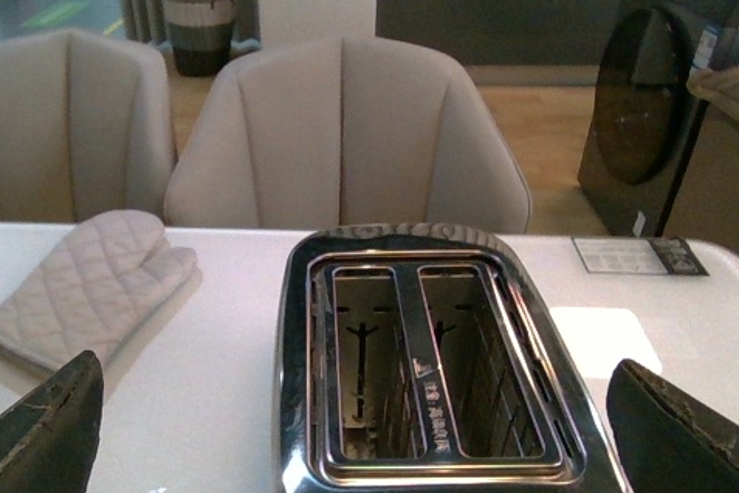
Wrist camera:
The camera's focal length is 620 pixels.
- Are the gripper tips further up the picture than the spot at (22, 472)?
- Yes.
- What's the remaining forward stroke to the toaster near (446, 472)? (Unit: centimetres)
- 10.2 centimetres or so.
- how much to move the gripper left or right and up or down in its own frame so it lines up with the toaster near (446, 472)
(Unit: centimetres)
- Move 5.3 centimetres right and 14.8 centimetres down.
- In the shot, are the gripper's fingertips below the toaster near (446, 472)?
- No.
